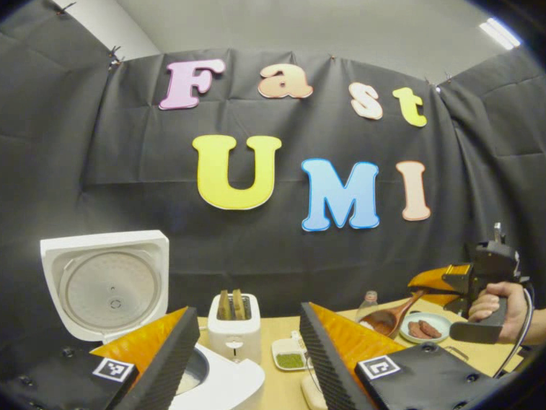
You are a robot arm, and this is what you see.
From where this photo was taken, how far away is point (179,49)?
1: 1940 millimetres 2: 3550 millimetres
1
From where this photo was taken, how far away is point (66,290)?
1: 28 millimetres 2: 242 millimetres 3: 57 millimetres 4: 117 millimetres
2
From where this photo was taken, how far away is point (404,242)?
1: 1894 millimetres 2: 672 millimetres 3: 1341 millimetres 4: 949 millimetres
4
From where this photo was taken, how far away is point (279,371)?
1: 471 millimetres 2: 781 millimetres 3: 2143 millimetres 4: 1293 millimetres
1
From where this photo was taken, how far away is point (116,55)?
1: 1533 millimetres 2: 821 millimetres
2
